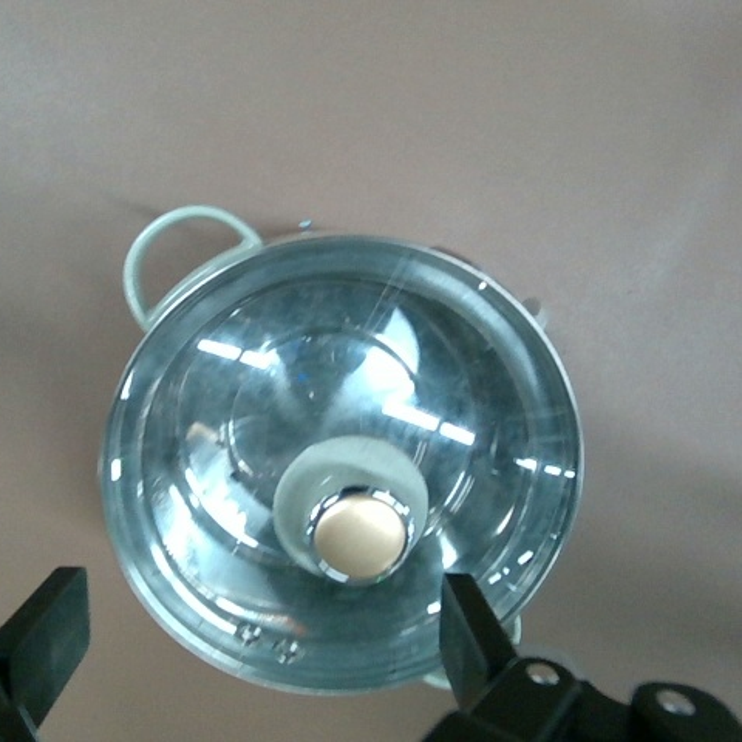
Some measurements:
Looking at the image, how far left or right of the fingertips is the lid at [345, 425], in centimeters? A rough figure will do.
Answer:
right 4 centimeters
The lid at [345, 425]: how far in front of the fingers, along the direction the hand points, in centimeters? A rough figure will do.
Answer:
23 centimeters
